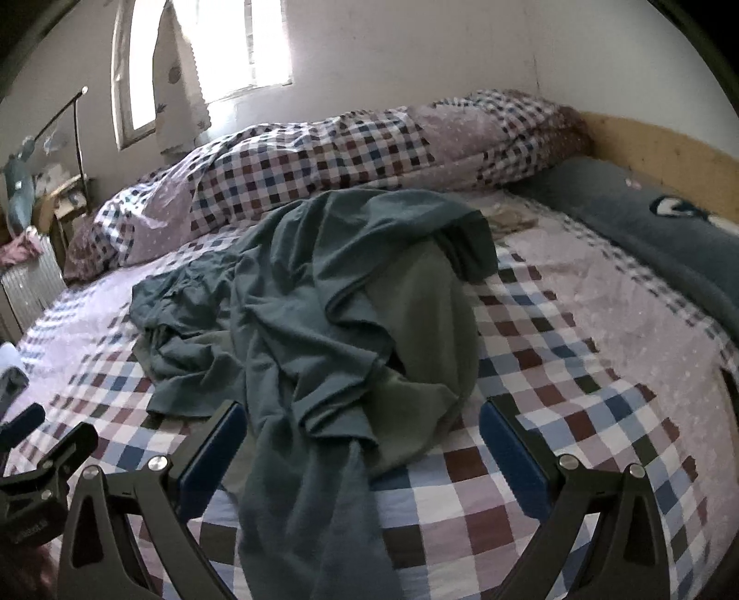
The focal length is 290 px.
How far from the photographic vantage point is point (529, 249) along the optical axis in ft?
1.328

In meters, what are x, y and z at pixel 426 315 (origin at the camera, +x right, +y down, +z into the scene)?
(0.047, -0.004, 0.214)

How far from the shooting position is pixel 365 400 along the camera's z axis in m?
0.184

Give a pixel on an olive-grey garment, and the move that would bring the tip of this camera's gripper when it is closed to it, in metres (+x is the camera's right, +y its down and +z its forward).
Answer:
[415, 323], offset (0.038, -0.035, 0.083)

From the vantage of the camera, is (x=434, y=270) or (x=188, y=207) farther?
(x=188, y=207)

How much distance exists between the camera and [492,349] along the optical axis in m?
0.256

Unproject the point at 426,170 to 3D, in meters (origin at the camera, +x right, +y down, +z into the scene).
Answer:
(0.162, -0.393, 0.659)

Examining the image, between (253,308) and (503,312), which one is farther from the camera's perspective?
(503,312)

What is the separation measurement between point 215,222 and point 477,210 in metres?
0.630

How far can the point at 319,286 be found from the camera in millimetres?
241

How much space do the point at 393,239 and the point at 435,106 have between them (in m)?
0.801

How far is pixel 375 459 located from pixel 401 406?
0.127 feet

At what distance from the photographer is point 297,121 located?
3.107 feet

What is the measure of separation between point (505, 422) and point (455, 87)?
135.4 centimetres

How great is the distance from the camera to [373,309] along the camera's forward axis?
0.732 ft

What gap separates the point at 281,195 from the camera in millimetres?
649

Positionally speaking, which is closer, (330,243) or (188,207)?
(330,243)

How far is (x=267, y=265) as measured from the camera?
1.008ft
